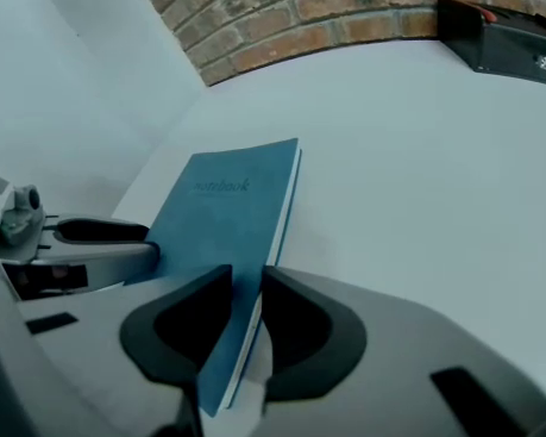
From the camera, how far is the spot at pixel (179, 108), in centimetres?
Approx. 34.6cm.
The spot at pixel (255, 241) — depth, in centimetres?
Approx. 13.2cm.
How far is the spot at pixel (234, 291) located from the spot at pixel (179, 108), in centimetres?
Approx. 43.2cm.
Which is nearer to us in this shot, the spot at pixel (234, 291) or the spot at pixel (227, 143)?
The spot at pixel (234, 291).
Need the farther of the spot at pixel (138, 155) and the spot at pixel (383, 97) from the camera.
The spot at pixel (138, 155).
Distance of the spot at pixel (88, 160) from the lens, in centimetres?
Approx. 22.1cm.
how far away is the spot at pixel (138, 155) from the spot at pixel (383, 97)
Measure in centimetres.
Approx. 43.6cm.
